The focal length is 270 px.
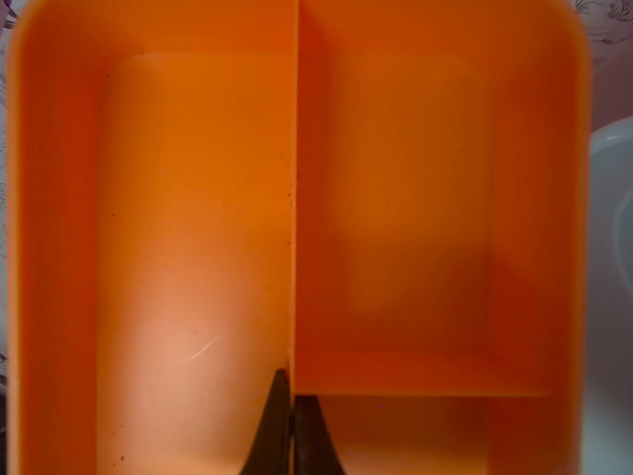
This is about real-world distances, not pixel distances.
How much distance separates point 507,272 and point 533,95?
5.4cm

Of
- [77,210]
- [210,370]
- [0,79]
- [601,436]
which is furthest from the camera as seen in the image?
[0,79]

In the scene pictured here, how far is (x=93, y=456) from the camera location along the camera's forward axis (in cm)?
9.0

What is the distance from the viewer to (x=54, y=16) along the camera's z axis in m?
0.067

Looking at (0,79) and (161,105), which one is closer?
(161,105)

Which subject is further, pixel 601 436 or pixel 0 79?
pixel 0 79

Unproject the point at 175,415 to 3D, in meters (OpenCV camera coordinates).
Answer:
(-0.054, 0.063, 0.097)

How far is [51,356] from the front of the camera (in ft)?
0.244

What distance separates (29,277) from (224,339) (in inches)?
2.42

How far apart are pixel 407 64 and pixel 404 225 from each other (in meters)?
0.053

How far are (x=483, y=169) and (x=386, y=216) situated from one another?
1.46 inches

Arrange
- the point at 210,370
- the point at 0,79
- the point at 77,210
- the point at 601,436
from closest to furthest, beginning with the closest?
the point at 77,210 → the point at 210,370 → the point at 601,436 → the point at 0,79

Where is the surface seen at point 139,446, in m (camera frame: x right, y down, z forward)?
(-0.067, 0.074, 0.095)

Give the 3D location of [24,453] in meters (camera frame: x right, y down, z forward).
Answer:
(-0.086, 0.060, 0.071)

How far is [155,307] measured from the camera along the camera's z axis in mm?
93

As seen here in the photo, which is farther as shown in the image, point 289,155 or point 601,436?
point 601,436

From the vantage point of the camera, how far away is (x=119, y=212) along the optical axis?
87 millimetres

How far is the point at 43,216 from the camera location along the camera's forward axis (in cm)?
7.0

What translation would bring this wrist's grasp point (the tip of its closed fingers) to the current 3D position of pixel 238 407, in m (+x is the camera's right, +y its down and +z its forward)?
(-0.022, 0.013, 0.007)

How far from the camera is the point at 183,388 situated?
0.319 feet

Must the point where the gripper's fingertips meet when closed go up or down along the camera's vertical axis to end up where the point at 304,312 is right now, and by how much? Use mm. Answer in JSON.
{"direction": "up", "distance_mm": 23}

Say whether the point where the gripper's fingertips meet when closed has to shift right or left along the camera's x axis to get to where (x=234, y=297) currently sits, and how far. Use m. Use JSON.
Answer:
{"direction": "left", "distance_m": 0.022}

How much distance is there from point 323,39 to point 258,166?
0.045 meters

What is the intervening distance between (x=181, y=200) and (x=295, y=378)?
0.227 ft

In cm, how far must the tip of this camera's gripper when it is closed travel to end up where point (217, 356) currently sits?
3.0

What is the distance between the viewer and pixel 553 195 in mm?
88

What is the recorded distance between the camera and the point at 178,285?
0.094m
